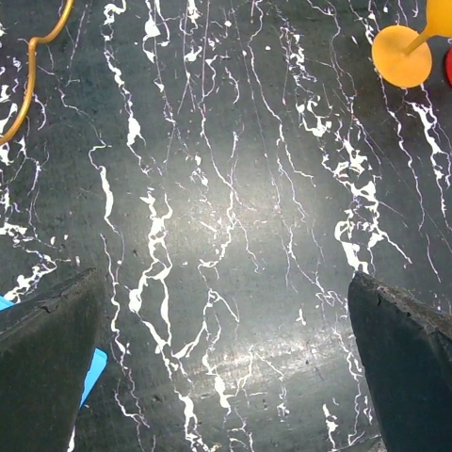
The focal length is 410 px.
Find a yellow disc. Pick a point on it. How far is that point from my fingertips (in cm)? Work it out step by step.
Where the fingertips would meet: at (225, 278), depth ≈ 14.9 cm
Yellow disc: at (404, 70), depth ≈ 45.7 cm
Ahead = object depth − fingertip depth = 45.7 − 14.9 = 30.8 cm
Right of the fingertips ≈ 19.8 cm
Down from the fingertips ≈ -19.9 cm
Straight-line distance = √(ahead² + right² + down²) = √(30.8² + 19.8² + (-19.9)²) = 41.7 cm
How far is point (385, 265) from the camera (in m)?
0.424
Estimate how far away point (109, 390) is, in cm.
36.1
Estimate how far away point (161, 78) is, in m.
0.407
